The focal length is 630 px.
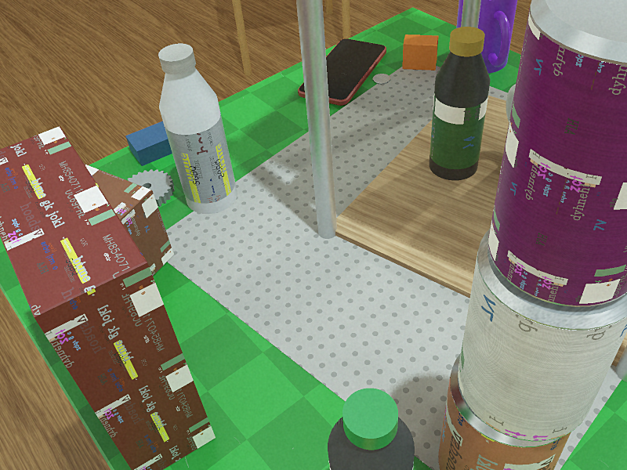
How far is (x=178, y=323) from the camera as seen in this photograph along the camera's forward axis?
1.828 feet

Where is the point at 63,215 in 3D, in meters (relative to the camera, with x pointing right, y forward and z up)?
(-0.145, 0.367, 0.012)

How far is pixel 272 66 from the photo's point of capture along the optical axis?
239.3 cm

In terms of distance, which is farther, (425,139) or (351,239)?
(425,139)

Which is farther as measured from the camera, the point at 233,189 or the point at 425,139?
the point at 425,139

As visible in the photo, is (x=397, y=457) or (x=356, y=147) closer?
(x=397, y=457)

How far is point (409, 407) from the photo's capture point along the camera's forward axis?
0.484 metres

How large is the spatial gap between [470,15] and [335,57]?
0.660 feet

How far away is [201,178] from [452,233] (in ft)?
0.812

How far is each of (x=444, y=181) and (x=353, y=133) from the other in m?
0.134

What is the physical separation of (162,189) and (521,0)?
2385 mm

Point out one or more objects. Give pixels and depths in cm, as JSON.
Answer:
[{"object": "coin", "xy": [381, 78], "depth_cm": 80.3}, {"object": "can", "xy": [534, 356], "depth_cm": 28.8}, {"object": "phone", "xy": [349, 68], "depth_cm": 81.4}, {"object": "box", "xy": [98, 302], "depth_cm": 33.4}]

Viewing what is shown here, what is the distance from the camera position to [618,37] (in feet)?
0.619

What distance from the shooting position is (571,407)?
31.7 centimetres

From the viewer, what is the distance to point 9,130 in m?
2.223

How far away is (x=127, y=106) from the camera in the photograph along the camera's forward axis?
2.274 meters

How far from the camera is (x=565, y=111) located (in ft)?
0.682

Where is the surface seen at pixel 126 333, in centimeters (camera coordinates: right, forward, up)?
(-10.6, 35.9, -5.6)
